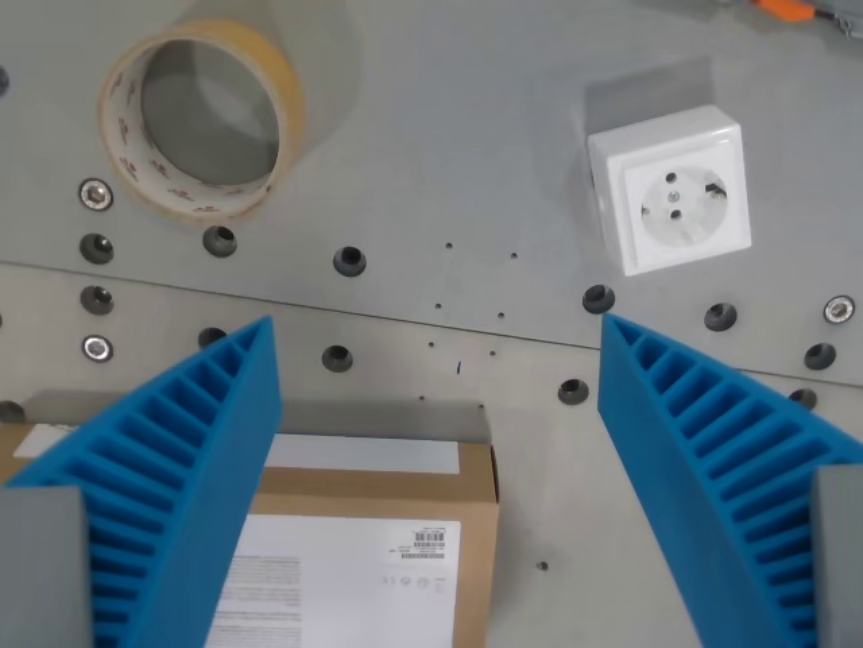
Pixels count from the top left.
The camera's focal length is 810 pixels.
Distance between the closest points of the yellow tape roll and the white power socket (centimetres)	14.0
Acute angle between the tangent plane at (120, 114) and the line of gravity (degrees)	1
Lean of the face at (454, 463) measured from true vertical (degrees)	1
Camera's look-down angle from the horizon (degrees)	65
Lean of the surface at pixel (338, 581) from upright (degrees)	89
